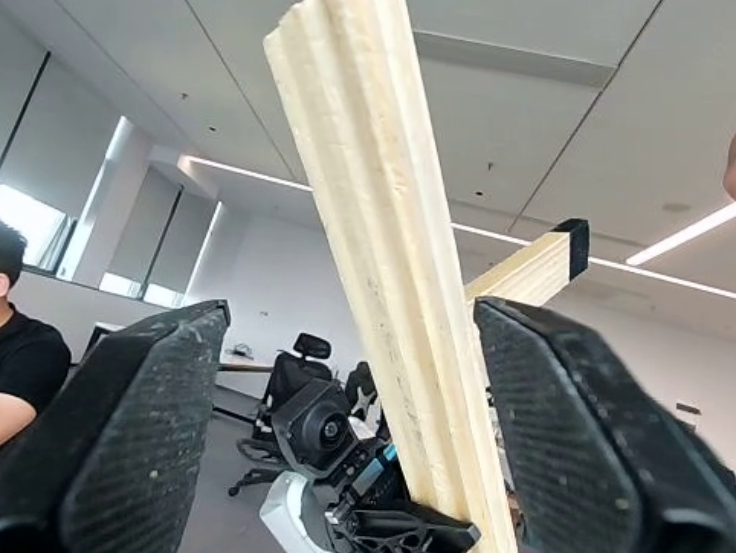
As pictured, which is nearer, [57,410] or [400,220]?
[57,410]

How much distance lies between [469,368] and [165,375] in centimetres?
14.2

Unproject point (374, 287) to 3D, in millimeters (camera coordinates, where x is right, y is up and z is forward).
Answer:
(2, -4, 172)

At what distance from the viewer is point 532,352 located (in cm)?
7.5

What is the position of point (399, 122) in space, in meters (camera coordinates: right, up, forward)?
(0.009, 0.046, 0.140)

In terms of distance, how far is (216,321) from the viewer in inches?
3.59

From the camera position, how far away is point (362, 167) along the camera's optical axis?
14.7cm

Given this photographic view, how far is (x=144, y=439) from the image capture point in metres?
0.063

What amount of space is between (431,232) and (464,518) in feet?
0.518

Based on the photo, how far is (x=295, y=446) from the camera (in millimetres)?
282

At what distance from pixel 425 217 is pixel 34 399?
111.6cm

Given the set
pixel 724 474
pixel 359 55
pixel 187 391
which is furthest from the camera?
pixel 359 55

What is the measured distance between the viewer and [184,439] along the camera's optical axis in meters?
0.076

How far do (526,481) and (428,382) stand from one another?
0.115 m

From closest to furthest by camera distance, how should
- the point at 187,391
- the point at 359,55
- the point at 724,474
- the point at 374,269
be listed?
the point at 724,474
the point at 187,391
the point at 359,55
the point at 374,269

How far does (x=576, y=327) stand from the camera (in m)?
0.076

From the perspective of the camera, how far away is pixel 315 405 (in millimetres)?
292

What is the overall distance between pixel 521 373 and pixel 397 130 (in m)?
0.088

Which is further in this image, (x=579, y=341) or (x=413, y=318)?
(x=413, y=318)

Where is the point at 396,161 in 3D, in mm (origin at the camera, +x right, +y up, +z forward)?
(9, 36, 145)

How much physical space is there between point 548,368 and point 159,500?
0.200ft

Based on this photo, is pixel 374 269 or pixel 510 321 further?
pixel 374 269

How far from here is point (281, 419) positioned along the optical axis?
291 mm
